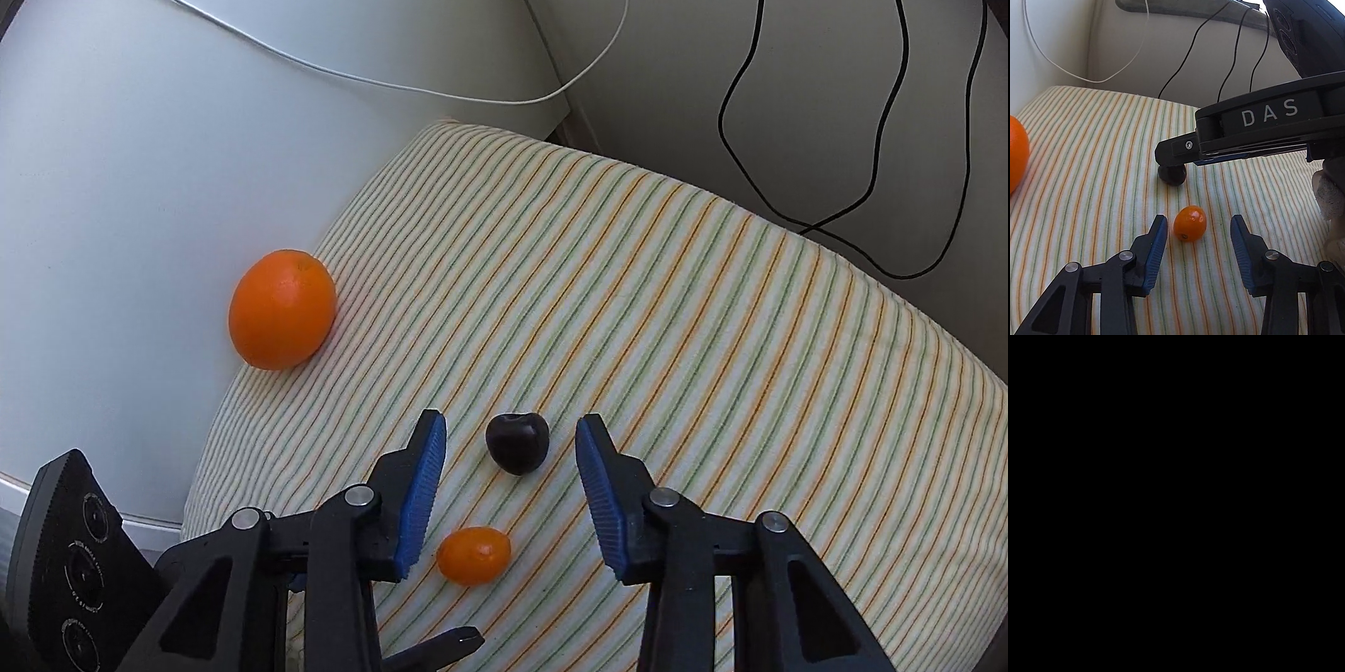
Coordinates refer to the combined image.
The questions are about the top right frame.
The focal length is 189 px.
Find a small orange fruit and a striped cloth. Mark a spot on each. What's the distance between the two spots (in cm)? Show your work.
Small orange fruit: at (1189, 224), depth ≈ 12.7 cm
Striped cloth: at (1087, 163), depth ≈ 14.6 cm
Gap across the image ≈ 10.3 cm
Depth gap = 14.6 - 12.7 = 1.9 cm
Distance = sqrt(gap across the image^2 + depth gap^2) = sqrt(10.3^2 + 1.9^2) = 10.5 cm
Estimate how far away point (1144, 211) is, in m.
0.139
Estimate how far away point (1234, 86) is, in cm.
38.1
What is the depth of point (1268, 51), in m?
0.321
